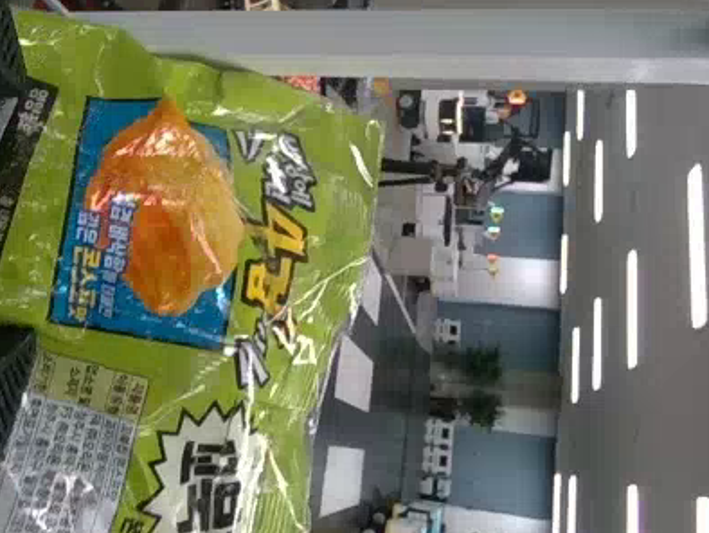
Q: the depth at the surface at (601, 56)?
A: 192 millimeters
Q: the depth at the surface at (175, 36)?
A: 214 millimeters
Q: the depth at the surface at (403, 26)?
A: 202 millimeters
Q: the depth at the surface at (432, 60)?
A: 200 millimeters
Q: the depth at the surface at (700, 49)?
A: 188 millimeters
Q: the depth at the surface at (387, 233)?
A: 6462 millimeters
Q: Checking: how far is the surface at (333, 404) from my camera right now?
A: 5669 millimeters
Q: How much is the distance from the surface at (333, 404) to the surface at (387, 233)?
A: 1657 millimeters
